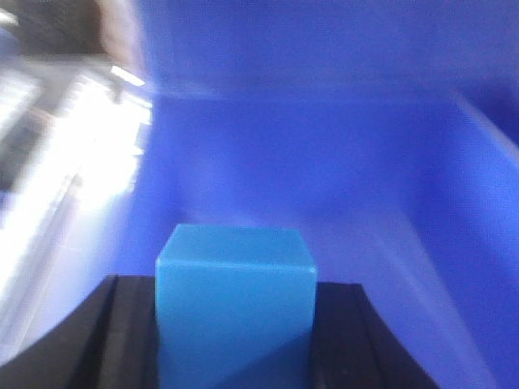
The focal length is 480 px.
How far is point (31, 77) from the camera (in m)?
0.962
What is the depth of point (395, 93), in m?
0.529
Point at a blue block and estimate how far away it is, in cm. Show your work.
Pixel: (236, 287)
Opposite edges: (157, 313), (312, 320)
Size in the image = √((312 - 157)² + (320 - 313)²) = 155 px
Actual size ≈ 3.3 cm
Distance = focal length · actual size / size in the image = 480 · 3.3 / 155 = 10.2 cm
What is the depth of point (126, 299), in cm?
10.6
